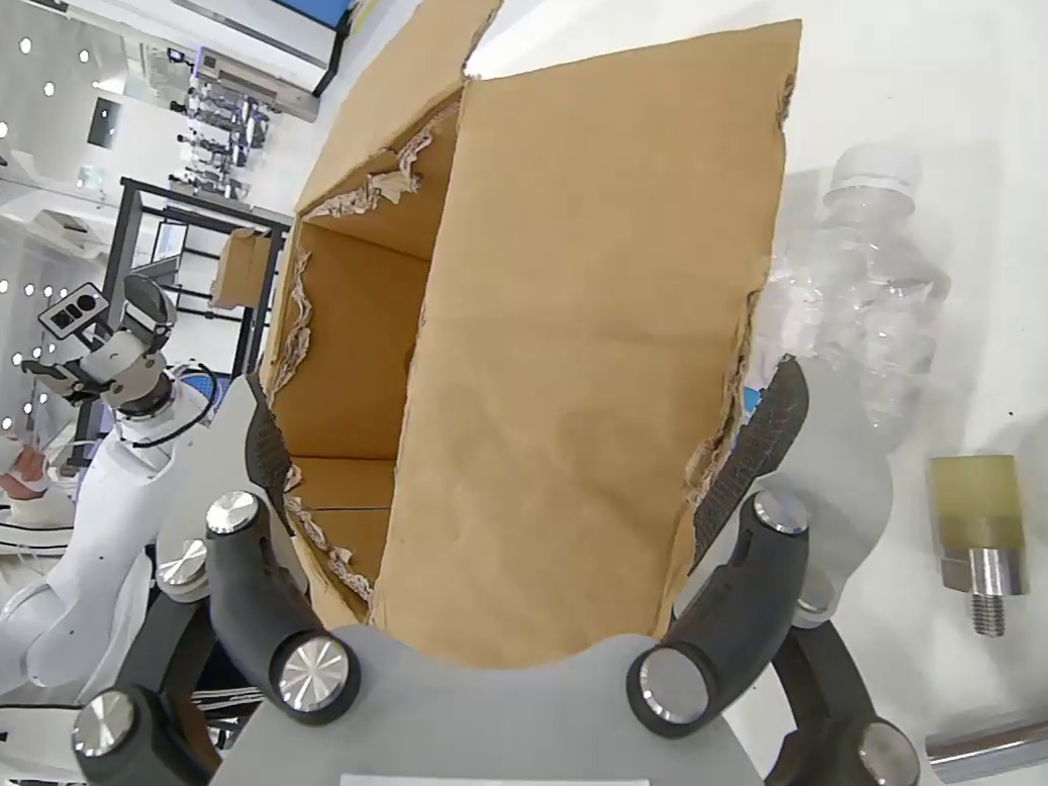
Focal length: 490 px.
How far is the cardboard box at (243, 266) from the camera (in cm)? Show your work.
Physical size ~ 22.1 cm
Edge pixels: (232, 307), (253, 231)
Apparent size = sqrt((253 - 232)**2 + (307 - 231)**2) = 79 px
Distance from the camera = focal length * physical size / apparent size = 490 * 22.1 / 79 = 137.1 cm
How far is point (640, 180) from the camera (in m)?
0.15
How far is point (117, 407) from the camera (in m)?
0.51
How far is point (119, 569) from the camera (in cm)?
58.0
